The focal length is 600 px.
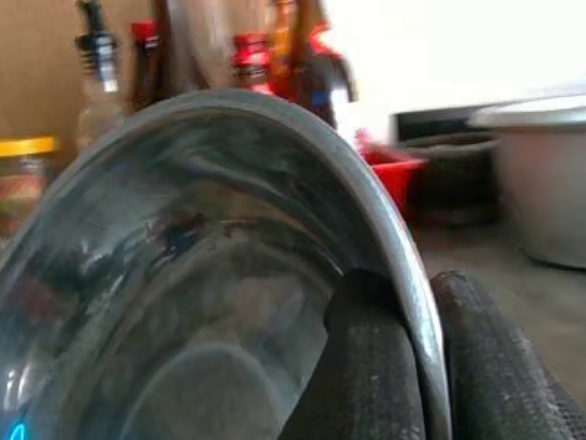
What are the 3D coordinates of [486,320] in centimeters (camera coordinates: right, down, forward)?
(2.5, 1.3, 7.4)

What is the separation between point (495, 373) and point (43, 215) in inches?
5.30

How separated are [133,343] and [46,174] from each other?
493 millimetres

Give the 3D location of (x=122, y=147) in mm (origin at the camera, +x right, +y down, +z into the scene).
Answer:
(-41, -17, 150)

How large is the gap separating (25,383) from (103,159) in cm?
6.8

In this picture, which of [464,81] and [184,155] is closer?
[184,155]

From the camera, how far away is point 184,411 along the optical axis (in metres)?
0.156

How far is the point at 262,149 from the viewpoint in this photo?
128 mm

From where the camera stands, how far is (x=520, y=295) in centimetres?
35.5

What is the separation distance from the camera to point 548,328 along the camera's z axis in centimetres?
30.2

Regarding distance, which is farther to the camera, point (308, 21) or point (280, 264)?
point (308, 21)

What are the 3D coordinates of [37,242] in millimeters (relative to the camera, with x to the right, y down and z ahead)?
(-68, 6, 168)

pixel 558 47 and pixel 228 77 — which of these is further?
pixel 558 47

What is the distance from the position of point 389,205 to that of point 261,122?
0.041m

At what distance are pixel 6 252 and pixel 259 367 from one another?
0.255 feet

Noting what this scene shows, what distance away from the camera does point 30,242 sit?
168 millimetres

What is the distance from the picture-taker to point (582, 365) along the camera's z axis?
0.259 metres

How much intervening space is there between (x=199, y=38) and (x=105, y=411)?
0.412 meters

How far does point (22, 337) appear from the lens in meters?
0.172

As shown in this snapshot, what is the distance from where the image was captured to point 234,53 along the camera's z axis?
0.528m

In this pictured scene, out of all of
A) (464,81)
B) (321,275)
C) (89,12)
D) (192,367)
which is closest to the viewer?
(321,275)

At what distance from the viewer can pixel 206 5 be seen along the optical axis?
1.769 feet

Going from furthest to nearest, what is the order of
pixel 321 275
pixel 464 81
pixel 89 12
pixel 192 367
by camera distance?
pixel 464 81
pixel 89 12
pixel 192 367
pixel 321 275
